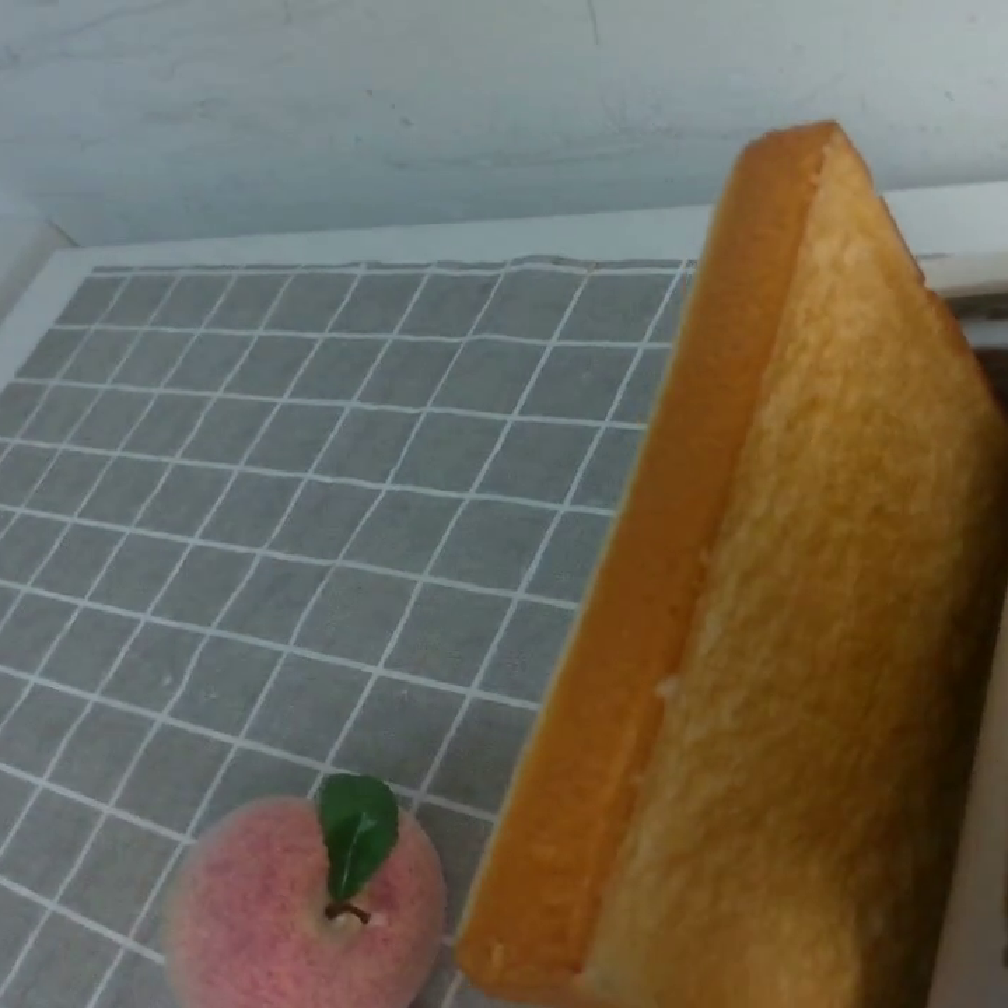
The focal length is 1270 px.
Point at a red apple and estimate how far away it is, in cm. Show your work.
Location: (268, 949)
Edge pixels: (170, 903), (444, 903)
Span in the image = 444 - 170 = 274 px
Physical span ~ 7.6 cm
Distance from the camera = focal length * physical span / span in the image = 1270 * 7.6 / 274 = 35.2 cm
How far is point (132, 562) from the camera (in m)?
0.597
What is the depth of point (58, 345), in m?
0.760
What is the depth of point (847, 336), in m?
0.156
